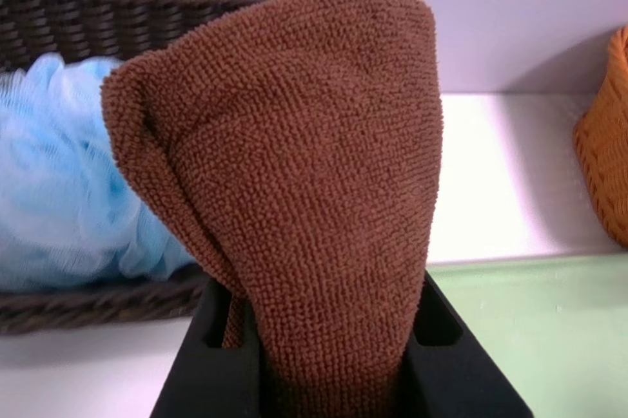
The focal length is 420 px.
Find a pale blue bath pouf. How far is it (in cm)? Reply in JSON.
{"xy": [46, 206], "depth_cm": 17.0}
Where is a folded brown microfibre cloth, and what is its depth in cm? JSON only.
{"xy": [291, 212], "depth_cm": 7.0}
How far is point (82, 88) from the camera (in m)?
0.191
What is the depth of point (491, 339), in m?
0.315
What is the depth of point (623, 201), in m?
0.331
